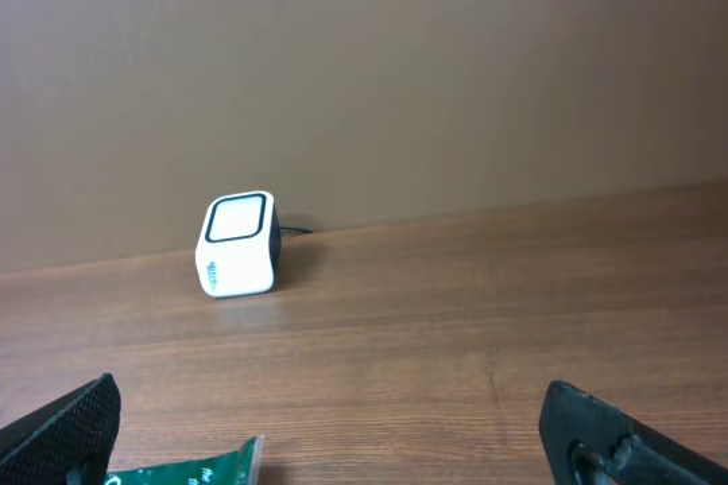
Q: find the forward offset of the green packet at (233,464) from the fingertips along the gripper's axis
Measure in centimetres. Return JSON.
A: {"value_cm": 12.9}
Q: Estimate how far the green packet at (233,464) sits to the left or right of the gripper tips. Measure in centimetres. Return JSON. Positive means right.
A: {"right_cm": -6.5}
